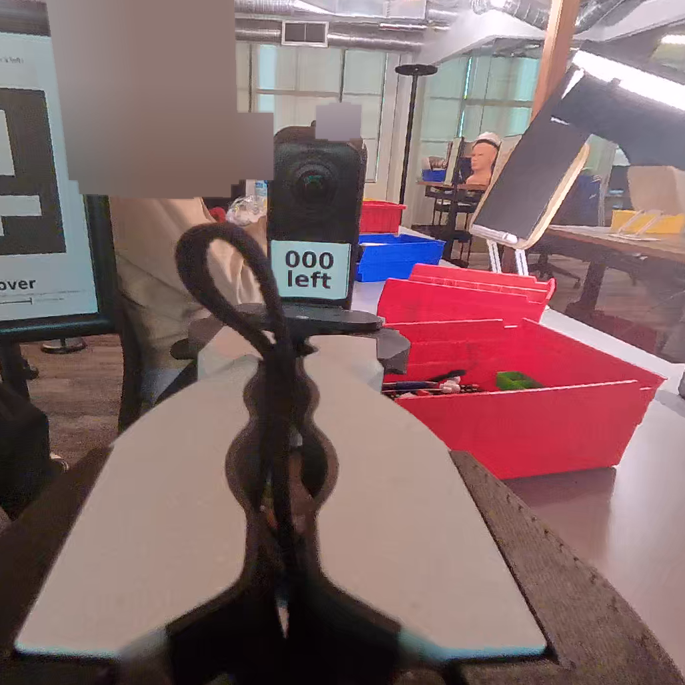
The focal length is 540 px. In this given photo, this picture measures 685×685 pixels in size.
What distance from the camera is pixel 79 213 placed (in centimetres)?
54.6

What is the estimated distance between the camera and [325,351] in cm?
19.1

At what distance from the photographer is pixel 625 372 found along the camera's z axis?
22.97 inches

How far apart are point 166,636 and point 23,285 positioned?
0.576 m

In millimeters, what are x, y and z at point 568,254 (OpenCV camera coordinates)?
(1235, -462, 3287)

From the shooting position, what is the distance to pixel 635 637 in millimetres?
67

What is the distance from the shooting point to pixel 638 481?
21.89 inches

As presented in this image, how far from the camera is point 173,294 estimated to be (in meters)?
1.082

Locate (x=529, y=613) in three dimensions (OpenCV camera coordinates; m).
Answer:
(0.023, 0.035, 0.068)

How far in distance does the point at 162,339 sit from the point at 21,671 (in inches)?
44.22

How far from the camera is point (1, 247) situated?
0.516 m

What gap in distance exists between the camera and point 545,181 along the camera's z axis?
1.268 m

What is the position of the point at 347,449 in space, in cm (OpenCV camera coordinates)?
(0.0, 2.0, 9.5)

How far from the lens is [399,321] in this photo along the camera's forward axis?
1057mm
